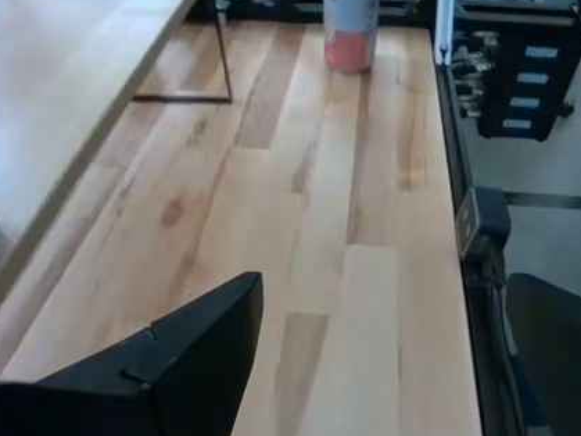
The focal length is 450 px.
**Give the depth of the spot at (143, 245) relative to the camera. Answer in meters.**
0.393

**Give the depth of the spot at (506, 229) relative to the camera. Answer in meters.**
0.308

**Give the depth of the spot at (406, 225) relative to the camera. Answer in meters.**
0.386

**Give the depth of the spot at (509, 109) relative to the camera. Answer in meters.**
0.702

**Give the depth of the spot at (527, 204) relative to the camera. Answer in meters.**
1.516

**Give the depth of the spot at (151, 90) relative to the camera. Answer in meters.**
0.561

